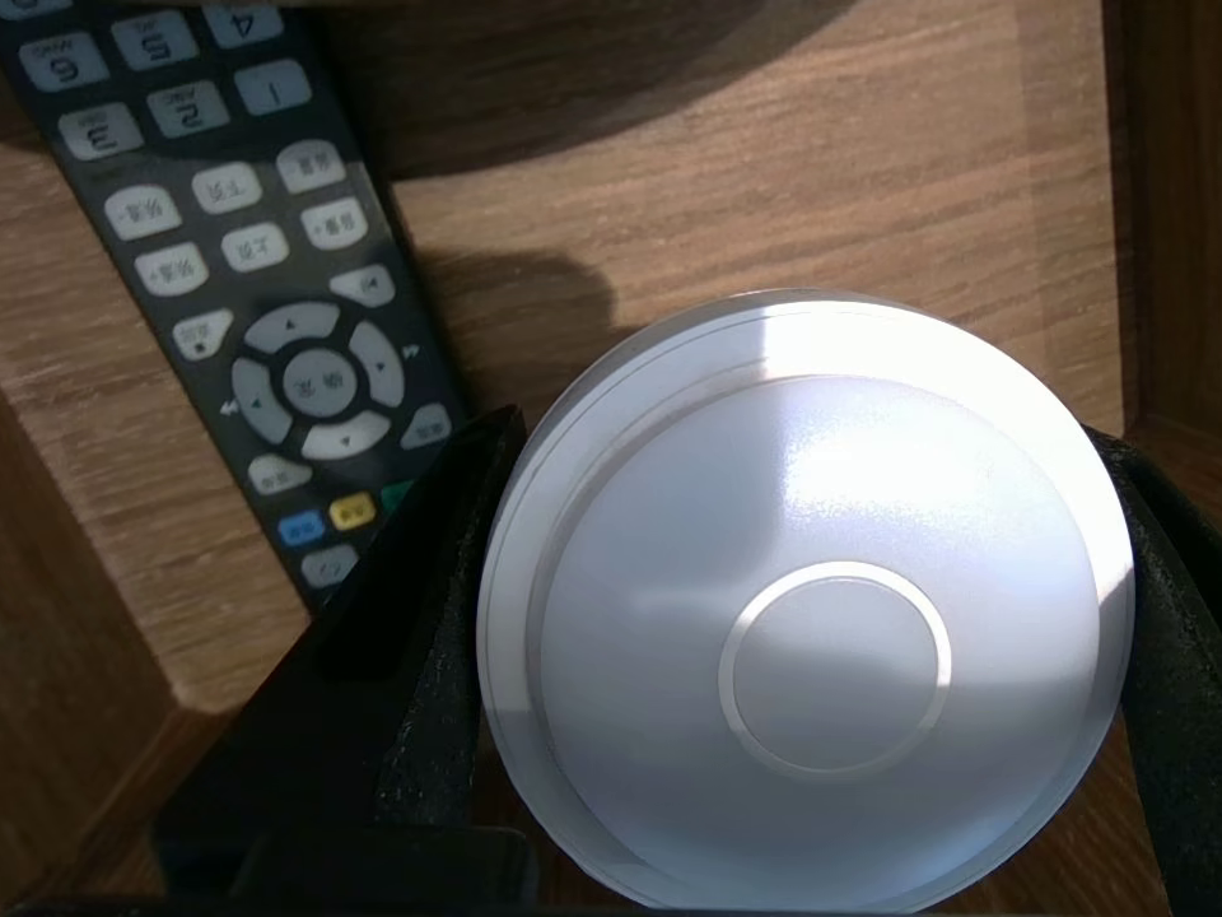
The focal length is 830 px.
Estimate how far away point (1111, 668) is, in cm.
9.4
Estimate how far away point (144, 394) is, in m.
0.169
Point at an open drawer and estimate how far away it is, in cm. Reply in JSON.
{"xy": [807, 166], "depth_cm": 18.3}
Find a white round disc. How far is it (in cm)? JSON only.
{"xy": [807, 599], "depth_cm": 8.6}
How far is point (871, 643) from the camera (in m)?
0.087
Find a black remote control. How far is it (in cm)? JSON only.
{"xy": [259, 293], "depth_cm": 15.1}
